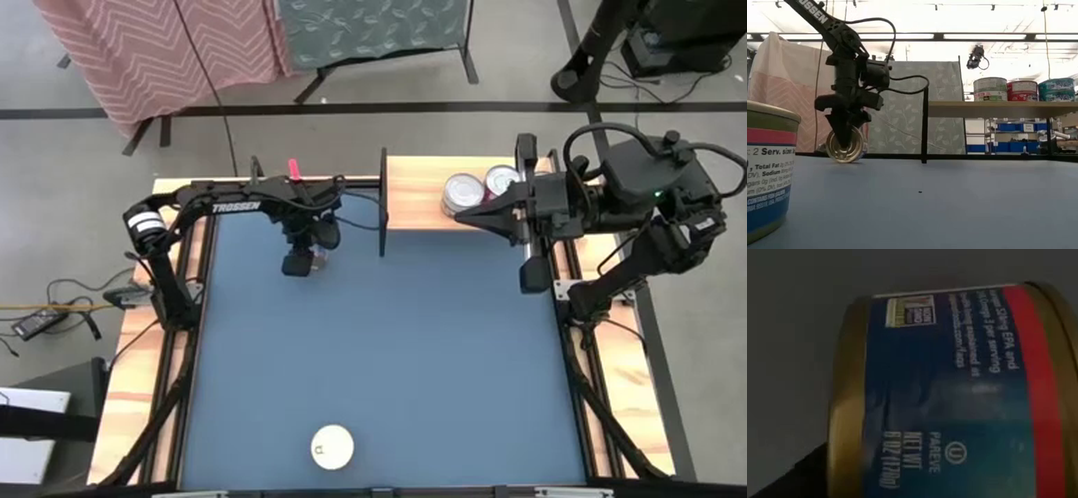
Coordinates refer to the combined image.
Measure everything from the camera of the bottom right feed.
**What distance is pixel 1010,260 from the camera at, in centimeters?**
13.2 cm.

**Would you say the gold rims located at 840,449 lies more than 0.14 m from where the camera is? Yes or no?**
No

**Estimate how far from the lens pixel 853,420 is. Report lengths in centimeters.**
Approximately 7.1 cm.

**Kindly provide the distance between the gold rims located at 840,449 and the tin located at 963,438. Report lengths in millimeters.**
Around 22 mm.

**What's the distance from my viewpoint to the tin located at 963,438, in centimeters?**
The depth is 6.8 cm.

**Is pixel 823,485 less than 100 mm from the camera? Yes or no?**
Yes

